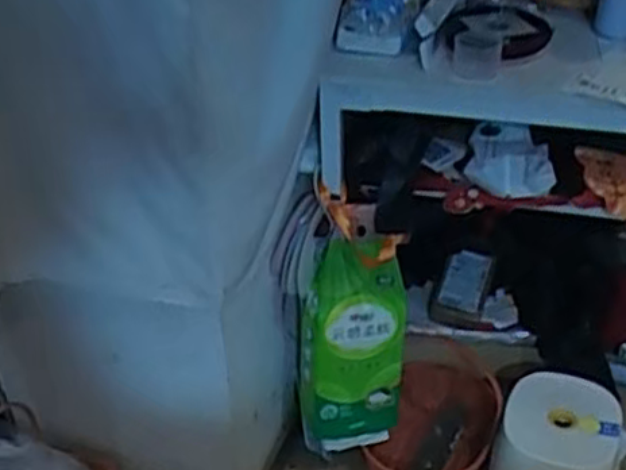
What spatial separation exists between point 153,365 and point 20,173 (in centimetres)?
34.1

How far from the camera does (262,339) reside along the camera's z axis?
1.345 m

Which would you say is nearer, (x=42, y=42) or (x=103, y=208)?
(x=42, y=42)

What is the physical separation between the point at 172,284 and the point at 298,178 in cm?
26.7

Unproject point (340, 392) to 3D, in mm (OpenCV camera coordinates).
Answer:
(45, 255, 1401)

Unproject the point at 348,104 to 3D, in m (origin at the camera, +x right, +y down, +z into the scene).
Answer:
(0.049, -0.180, 1.204)

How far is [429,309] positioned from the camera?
1622mm

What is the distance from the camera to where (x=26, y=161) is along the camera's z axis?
3.568 ft

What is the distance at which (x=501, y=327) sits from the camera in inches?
63.81

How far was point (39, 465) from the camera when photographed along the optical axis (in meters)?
1.309

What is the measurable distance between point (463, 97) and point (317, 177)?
243mm

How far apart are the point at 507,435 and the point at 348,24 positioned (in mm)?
725

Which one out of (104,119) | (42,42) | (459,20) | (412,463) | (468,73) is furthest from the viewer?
(412,463)

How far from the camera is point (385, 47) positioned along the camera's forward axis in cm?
123.1

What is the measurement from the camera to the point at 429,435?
5.062 ft

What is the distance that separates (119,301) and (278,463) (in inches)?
18.60

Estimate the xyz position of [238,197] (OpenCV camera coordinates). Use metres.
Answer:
(-0.103, -0.051, 1.187)

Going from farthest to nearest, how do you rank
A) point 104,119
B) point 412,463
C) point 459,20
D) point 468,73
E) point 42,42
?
point 412,463
point 459,20
point 468,73
point 104,119
point 42,42

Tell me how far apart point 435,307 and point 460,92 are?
1.736ft

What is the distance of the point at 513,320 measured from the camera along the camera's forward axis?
163.3 centimetres

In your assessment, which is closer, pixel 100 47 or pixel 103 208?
pixel 100 47

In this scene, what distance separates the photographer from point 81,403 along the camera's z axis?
4.364 ft

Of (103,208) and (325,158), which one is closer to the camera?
(103,208)
